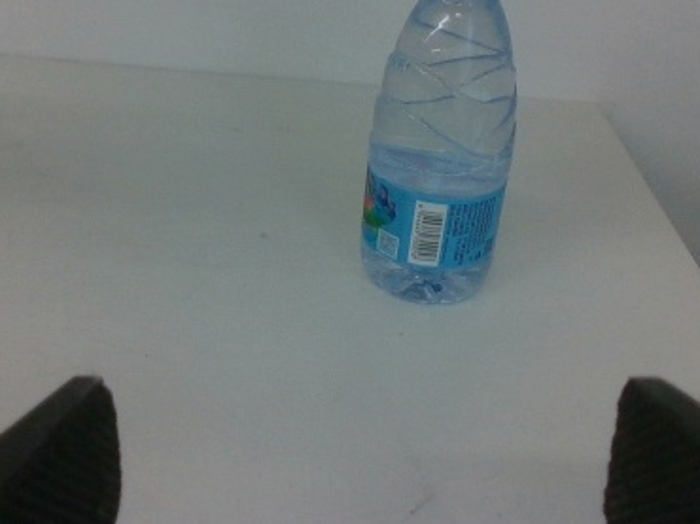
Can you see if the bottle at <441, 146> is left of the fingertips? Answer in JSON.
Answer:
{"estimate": false}
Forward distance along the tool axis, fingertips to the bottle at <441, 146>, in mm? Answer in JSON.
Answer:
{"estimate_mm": 259}
